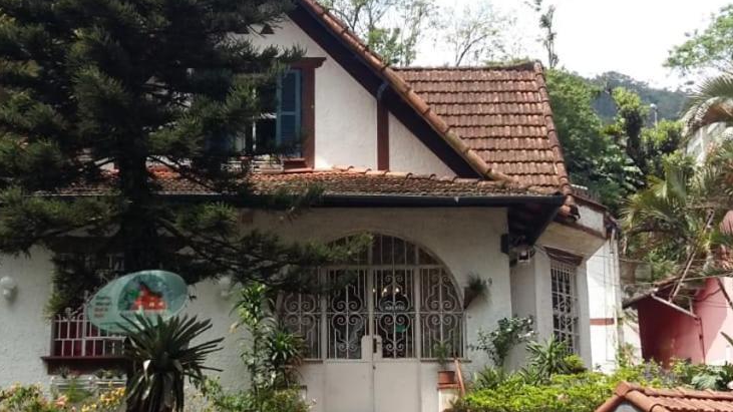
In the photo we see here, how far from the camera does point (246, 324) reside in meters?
13.7

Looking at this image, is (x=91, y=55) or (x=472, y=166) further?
(x=472, y=166)

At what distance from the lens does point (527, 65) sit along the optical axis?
61.0 ft

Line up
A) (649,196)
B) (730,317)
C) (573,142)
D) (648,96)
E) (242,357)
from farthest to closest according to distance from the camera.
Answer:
(648,96)
(573,142)
(730,317)
(649,196)
(242,357)

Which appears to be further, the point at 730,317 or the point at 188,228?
the point at 730,317

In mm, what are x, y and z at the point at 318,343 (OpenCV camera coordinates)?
(-644, 1840, 14770)

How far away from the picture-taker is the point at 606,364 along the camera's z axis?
18972 mm

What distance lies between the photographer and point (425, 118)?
1540 centimetres

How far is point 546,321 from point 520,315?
1.67 feet

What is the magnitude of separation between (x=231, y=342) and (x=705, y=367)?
22.0ft

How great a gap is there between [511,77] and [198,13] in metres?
7.32

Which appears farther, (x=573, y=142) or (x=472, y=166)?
(x=573, y=142)

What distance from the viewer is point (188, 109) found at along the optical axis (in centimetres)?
1227

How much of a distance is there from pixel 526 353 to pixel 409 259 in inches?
80.0

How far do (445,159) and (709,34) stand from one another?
1096 inches

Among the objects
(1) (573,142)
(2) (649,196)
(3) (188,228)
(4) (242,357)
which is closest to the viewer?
(3) (188,228)

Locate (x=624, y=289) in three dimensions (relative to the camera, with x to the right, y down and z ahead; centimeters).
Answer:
(631, 204, 2707)

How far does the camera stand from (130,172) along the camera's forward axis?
12.2 metres

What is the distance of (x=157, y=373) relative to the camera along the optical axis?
10649 millimetres

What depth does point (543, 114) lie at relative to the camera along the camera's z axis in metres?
17.1

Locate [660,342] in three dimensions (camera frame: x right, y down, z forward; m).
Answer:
(7.23, 3.36, 27.14)

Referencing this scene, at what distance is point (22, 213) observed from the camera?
1152 cm

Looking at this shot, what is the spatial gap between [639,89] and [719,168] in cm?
6319
